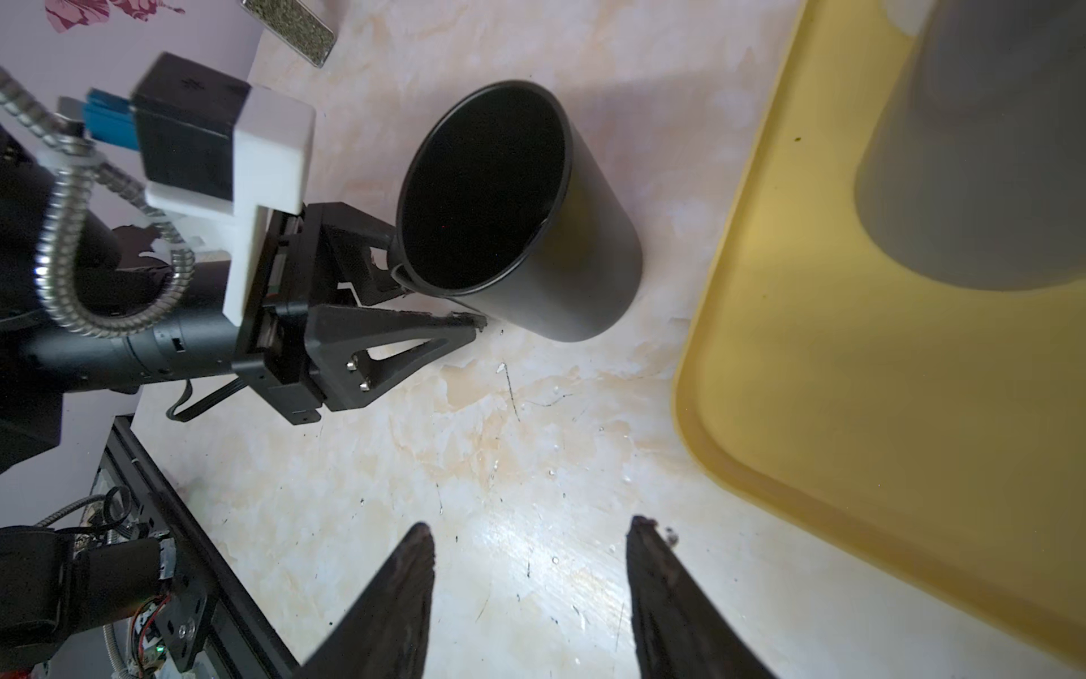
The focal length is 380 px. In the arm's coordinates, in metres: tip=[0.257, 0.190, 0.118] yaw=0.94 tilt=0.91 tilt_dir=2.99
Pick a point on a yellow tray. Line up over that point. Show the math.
Yellow tray: pixel (880, 397)
Where the gripper would land: (637, 495)
Error right in the picture ≈ 0.096 m
Error up in the picture ≈ 0.036 m
Picture right, in the arm's axes = (cos(yaw), sin(yaw)) = (cos(0.94), sin(0.94)) = (0.590, 0.808)
Picture up, in the arm's axes = (-sin(yaw), cos(yaw)) = (-0.808, 0.590)
Move = error right × picture right + error up × picture up = 0.096 × (0.590, 0.808) + 0.036 × (-0.808, 0.590) = (0.028, 0.099) m
Goal = tip + move = (0.257, 0.190) + (0.028, 0.099) = (0.285, 0.289) m
Distance to move = √(0.028² + 0.099²) = 0.103 m
Already lined up (within 0.02 m)? 0.103 ≥ 0.02, so no
